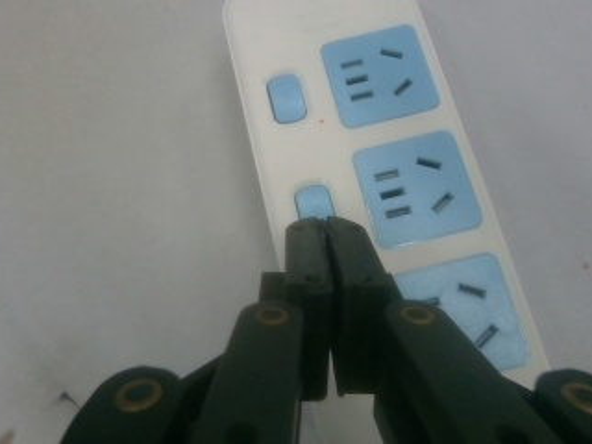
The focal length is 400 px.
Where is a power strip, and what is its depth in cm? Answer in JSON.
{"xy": [363, 154], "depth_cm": 13.0}
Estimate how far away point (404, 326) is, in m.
0.066
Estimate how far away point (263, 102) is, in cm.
13.6
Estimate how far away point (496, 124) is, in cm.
16.0
